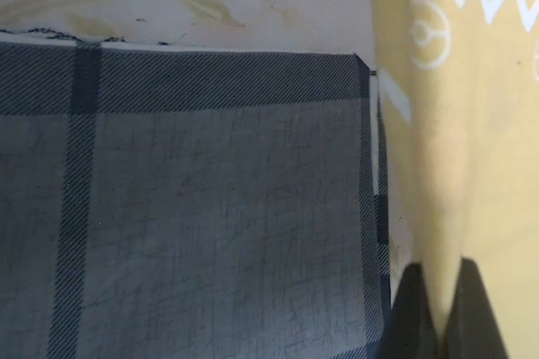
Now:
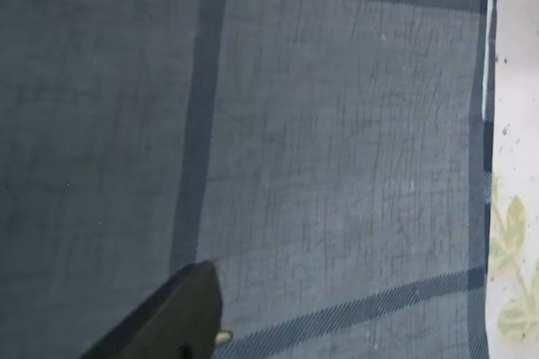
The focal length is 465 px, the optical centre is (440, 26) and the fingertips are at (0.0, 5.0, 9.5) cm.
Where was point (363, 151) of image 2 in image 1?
[249, 249]
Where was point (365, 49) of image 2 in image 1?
[245, 152]
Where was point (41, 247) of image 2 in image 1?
out of view
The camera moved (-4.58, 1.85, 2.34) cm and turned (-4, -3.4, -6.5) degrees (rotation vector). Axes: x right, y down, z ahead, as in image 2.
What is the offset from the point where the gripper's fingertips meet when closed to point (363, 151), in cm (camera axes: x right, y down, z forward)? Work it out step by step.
Match in image 1: (249, 249)
Lens distortion: small
Without the rotation = (249, 249) rotated by (4, 3.4, 6.5) degrees = (265, 186)
Parallax in x = 265 - 363 = -98 px
Pixels from centre = 265 - 440 = -175 px
Depth = (focal length * move right - pixels from centre * move ahead) / parallax = (465 * (-4.58) - (-175) * 2.34) / (-98) = (-2129.7 - (-409.5)) / (-98) = -1720.2 / (-98) = 17.6 cm
Right of the camera: about -2.9 cm
Down from the camera: about 4.4 cm
From the fingertips = (right, down, depth) - fingertips = (-2.9, 4.4, 17.6) - (0.0, 5.0, 9.5) = (-2.9, -0.6, 8.1) cm
Is that point where the fingertips would close? no
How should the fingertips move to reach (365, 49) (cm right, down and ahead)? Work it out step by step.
Match in image 1: (245, 152)
Lens distortion: small
Without the rotation = (245, 152) rotated by (4, 3.4, 6.5) degrees = (269, 95)
Parallax in x = 269 - 365 = -96 px
Pixels from centre = 269 - 440 = -171 px
Depth = (focal length * move right - pixels from centre * move ahead) / parallax = (465 * (-4.58) - (-171) * 2.34) / (-96) = (-2129.7 - (-400.14)) / (-96) = -1729.56 / (-96) = 18.0 cm
Right of the camera = (x - centre x) * depth / focal length = (365 - 440) * 18.0 / 465 = -2.9 cm
Down from the camera = (y - centre y) * depth / focal length = (49 - 26) * 18.0 / 465 = 0.9 cm
From the fingertips = (right, down, depth) - fingertips = (-2.9, 0.9, 18.0) - (0.0, 5.0, 9.5) = (-2.9, -4.1, 8.5) cm
Is that point where the fingertips would close? no
